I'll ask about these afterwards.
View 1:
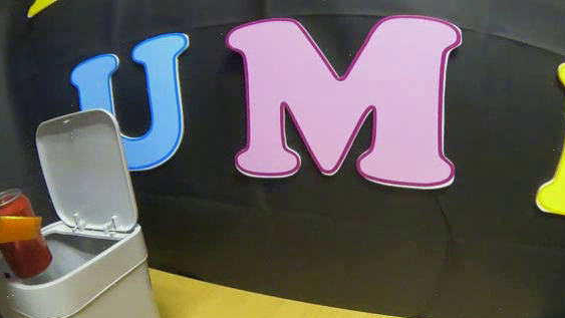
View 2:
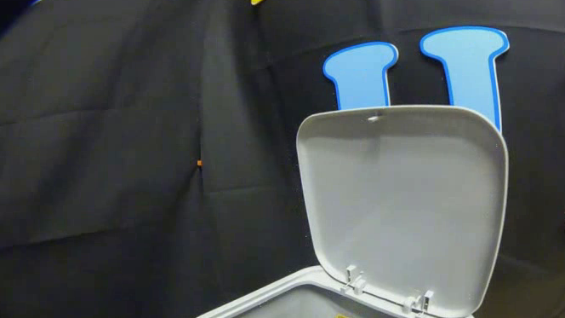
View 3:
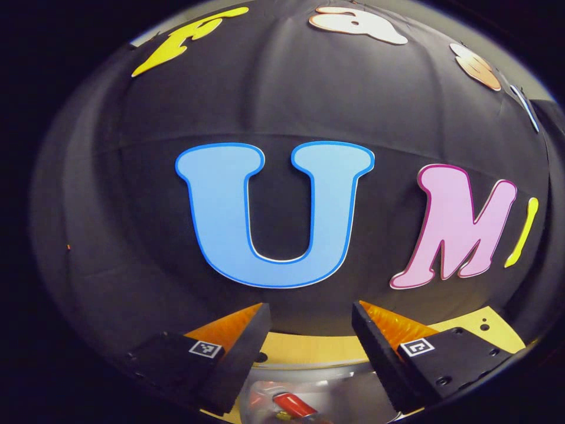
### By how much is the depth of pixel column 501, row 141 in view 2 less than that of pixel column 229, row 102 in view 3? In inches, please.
5.2

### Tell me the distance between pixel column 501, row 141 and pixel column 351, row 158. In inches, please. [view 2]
5.3

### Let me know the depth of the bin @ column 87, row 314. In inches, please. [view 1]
11.3

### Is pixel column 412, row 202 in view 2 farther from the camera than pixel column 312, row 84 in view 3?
no

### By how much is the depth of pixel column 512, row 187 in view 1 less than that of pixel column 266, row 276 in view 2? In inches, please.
10.9

